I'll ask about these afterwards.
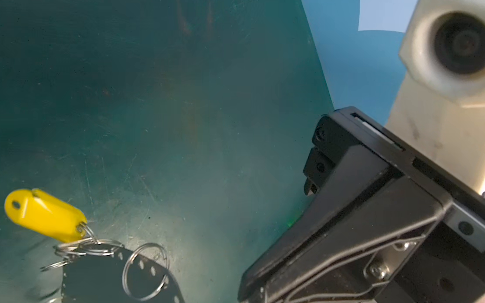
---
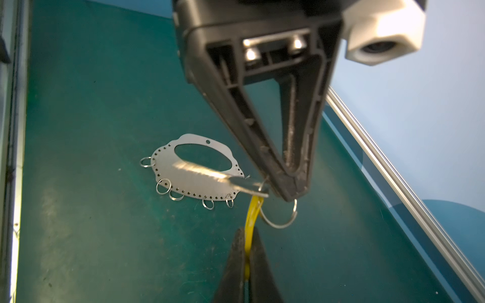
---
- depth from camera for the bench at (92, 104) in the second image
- Maybe 29.0 cm.
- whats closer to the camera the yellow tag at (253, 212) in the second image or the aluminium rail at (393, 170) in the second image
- I'd say the yellow tag.
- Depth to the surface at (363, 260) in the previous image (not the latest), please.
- It's about 12.7 cm away.
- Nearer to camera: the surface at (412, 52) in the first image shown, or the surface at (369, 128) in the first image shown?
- I'd say the surface at (412, 52) in the first image shown.
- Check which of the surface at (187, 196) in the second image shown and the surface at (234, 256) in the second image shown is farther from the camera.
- It would be the surface at (187, 196) in the second image shown.
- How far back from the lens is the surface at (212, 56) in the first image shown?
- Roughly 39.8 cm from the viewpoint.
